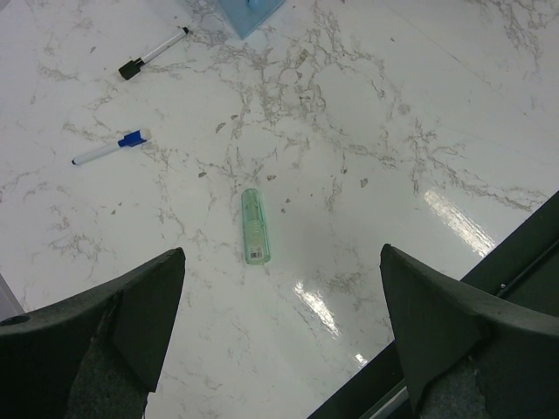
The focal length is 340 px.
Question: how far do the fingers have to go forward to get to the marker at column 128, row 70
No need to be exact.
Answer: About 13 in.

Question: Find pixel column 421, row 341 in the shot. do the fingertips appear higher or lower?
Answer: Higher.

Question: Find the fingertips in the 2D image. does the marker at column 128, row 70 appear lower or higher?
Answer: Higher.

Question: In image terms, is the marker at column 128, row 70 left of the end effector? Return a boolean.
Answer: True

